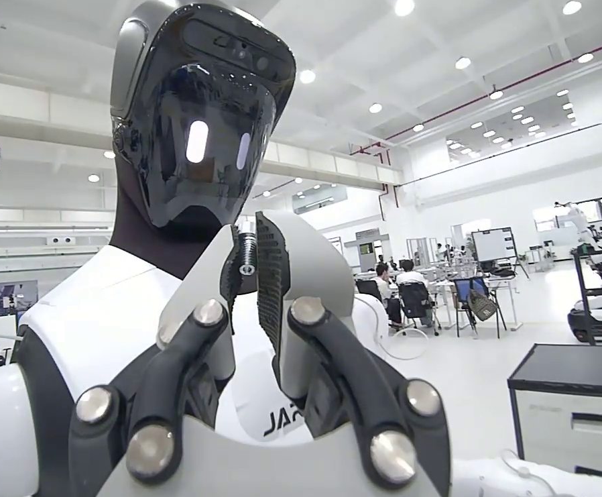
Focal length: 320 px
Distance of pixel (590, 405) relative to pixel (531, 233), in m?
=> I get 6.562 metres.
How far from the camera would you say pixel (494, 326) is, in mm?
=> Roughly 4667 millimetres.
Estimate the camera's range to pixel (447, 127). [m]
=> Approximately 6.796 metres.
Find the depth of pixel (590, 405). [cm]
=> Pixel (590, 405) sits about 76.0 centimetres away.
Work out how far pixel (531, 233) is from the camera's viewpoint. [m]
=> The depth is 6.188 metres.
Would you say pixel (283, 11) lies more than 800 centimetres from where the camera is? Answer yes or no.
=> no
